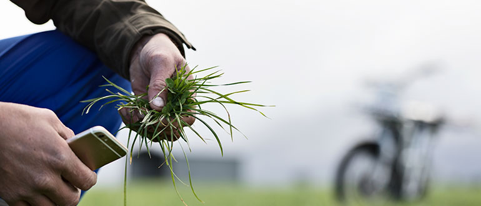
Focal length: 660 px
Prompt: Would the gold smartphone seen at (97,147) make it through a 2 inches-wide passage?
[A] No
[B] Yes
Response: [A]

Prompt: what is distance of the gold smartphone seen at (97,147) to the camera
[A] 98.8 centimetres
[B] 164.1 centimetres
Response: [A]

